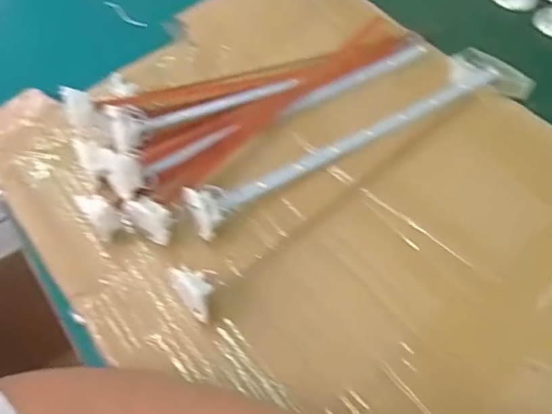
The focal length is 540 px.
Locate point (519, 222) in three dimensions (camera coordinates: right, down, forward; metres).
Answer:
(0.170, 0.011, 0.379)

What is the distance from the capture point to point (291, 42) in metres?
0.49

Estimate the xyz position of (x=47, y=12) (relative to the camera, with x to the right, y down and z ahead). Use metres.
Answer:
(-0.415, -0.354, 0.987)

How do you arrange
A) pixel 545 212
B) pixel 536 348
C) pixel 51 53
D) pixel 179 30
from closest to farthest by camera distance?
pixel 536 348 < pixel 545 212 < pixel 179 30 < pixel 51 53

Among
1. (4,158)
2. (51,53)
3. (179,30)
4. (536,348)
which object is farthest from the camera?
(51,53)

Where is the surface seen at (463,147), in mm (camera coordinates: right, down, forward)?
(146, -46, 420)

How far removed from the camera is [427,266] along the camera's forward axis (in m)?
0.37

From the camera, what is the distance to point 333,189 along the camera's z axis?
0.41m

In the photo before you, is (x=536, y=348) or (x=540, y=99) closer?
(x=536, y=348)

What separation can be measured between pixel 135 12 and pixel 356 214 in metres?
0.72

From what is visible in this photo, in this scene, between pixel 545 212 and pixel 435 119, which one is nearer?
pixel 545 212

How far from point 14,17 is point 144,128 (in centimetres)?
82.4

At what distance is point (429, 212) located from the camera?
1.280ft

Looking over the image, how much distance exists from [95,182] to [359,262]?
20.2cm

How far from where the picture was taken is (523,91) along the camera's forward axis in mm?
466

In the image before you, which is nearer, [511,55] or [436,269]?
[436,269]

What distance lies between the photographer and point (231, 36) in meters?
0.50

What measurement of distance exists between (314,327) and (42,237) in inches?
8.00

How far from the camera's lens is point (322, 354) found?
0.35 metres

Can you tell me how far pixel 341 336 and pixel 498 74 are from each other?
0.28 meters

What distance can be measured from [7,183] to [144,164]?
11.7cm

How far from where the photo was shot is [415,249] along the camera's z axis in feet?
1.23

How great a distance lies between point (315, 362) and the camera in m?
0.34
